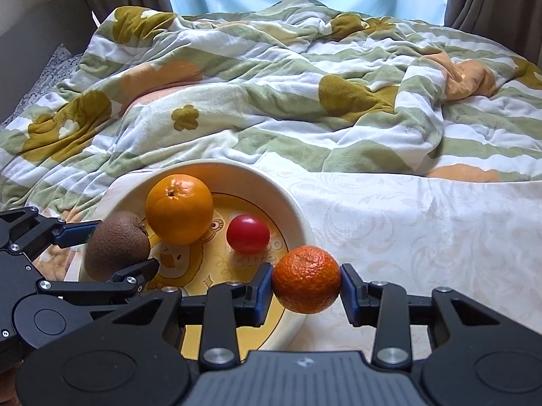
[request] If one person said the red tomato seen at (248, 233) is left of the kiwi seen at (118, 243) and another said the kiwi is left of the red tomato seen at (248, 233), which claim would be wrong, the first claim or the second claim?
[reply] The first claim.
[request] To stop the red tomato seen at (248, 233) from being pushed sideways into the kiwi, which side of the red tomato seen at (248, 233) should a stopper go on, left or right, as the camera sees it?
[reply] Left.
